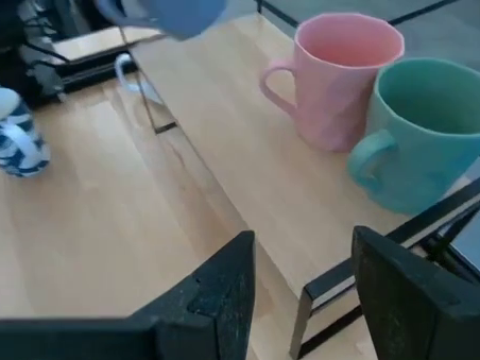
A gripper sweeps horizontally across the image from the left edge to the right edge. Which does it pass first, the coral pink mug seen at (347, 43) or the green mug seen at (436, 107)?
the coral pink mug
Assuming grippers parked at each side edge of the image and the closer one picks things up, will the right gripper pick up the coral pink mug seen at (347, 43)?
yes
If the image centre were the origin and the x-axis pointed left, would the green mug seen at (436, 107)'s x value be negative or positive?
negative
